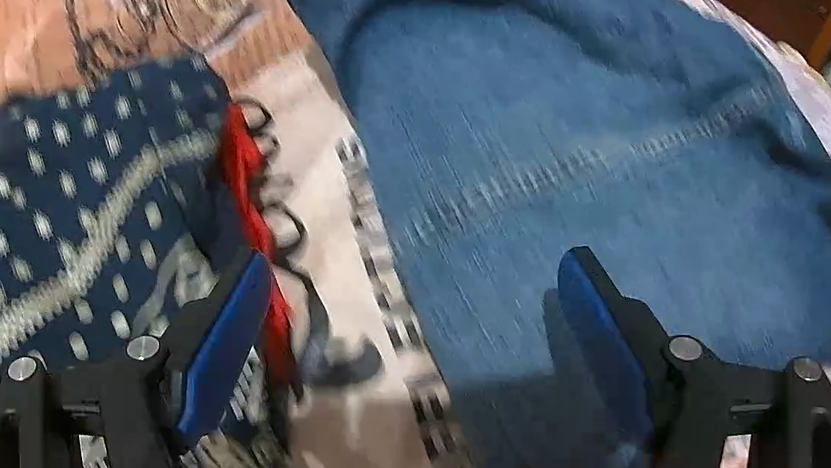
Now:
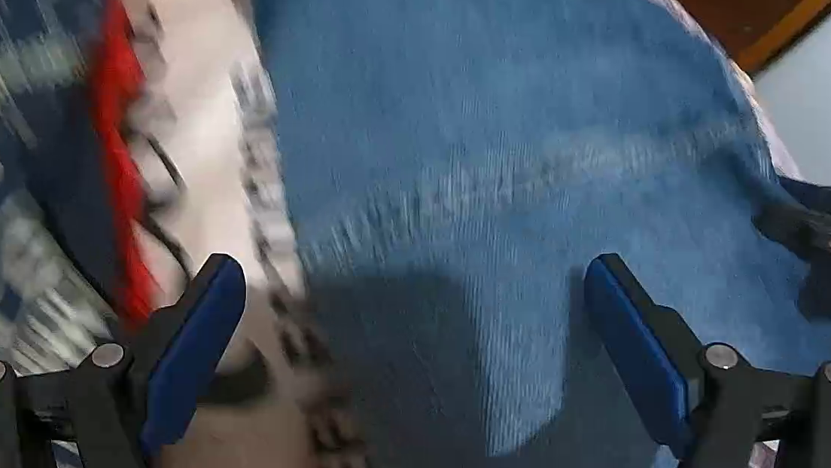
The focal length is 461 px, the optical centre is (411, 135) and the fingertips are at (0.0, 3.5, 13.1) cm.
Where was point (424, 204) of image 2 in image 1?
[469, 204]
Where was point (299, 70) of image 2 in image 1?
[370, 125]
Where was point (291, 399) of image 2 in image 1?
[398, 378]
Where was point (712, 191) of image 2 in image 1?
[740, 158]
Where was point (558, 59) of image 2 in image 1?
[575, 72]
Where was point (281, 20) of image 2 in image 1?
[355, 92]
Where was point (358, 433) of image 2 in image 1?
[453, 403]
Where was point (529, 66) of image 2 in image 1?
[549, 83]
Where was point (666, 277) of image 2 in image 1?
[688, 240]
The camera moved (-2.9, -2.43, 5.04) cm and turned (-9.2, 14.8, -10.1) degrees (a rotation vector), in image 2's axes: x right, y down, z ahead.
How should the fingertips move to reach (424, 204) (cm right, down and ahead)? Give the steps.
Match in image 1: (469, 204)
Lens distortion: small
With the camera's turn undone = (469, 204) rotated by (9.2, -14.8, 10.1) degrees = (343, 128)
Shift in x = 343 - 424 = -81 px
Pixels from centre = 343 - 411 = -68 px
Depth = (focal length × move right - pixels from centre × move ahead) / shift = (461 × (-2.9) - (-68) × 5.04) / (-81) = (-1336.9 - (-342.72)) / (-81) = -994.18 / (-81) = 12.3 cm
Right of the camera = (x - centre x) × depth / focal length = (424 - 411) × 12.3 / 461 = 0.3 cm
Down from the camera = (y - centre y) × depth / focal length = (204 - 135) × 12.3 / 461 = 1.8 cm
Offset = (right, down, depth) - fingertips = (0.3, 1.8, 12.3) - (0.0, 3.5, 13.1) = (0.3, -1.7, -0.8) cm
Would the fingertips close on that exact spot? maybe
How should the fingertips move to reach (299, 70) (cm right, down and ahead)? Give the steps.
Match in image 1: (370, 125)
Lens distortion: too large to triangulate
Estimated depth ≈ 15.6 cm
Right of the camera = (x - centre x) × depth / focal length = (299 - 411) × 15.6 / 461 = -3.8 cm
Down from the camera = (y - centre y) × depth / focal length = (70 - 135) × 15.6 / 461 = -2.2 cm
Offset = (right, down, depth) - fingertips = (-3.8, -2.2, 15.6) - (0.0, 3.5, 13.1) = (-3.8, -5.7, 2.5) cm
Would the fingertips close on that exact spot? no
